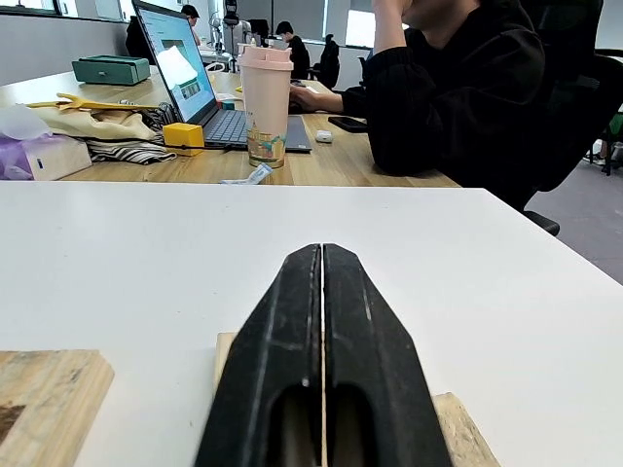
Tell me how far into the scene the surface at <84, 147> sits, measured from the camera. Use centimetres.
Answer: 46.1
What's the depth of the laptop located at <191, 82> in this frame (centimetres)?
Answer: 68.6
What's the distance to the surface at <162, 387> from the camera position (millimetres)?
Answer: 181
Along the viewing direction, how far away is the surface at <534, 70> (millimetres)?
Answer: 532
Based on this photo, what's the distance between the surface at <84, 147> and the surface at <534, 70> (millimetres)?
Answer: 780
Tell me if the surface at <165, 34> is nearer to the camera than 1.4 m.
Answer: yes
